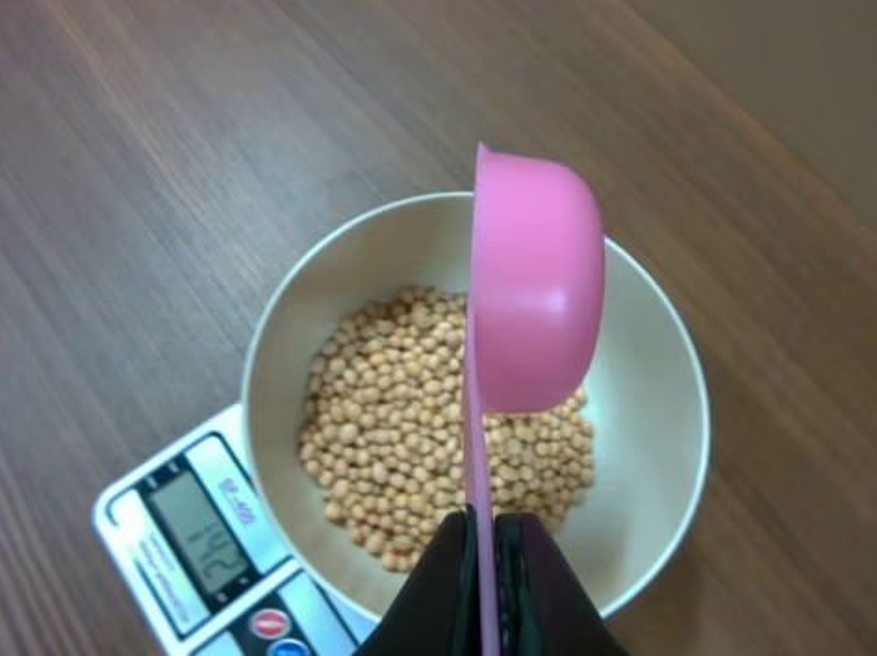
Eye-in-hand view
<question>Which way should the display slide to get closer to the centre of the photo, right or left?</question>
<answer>right</answer>
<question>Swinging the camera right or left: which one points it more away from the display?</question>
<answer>right</answer>
